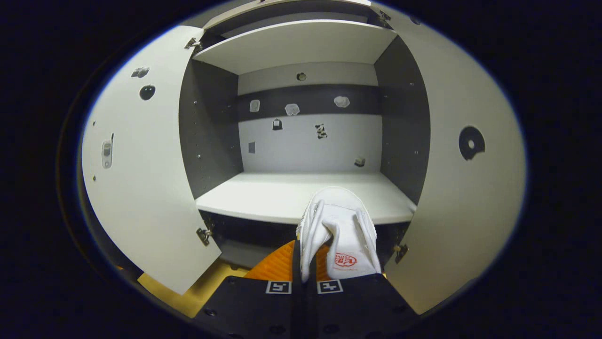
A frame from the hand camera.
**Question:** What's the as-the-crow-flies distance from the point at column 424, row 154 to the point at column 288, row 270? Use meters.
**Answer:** 0.292

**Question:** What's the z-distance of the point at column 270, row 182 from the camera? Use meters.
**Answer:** 0.425

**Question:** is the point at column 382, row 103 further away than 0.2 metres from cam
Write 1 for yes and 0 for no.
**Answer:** 1

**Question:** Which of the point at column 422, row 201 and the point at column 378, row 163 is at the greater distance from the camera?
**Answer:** point at column 378, row 163

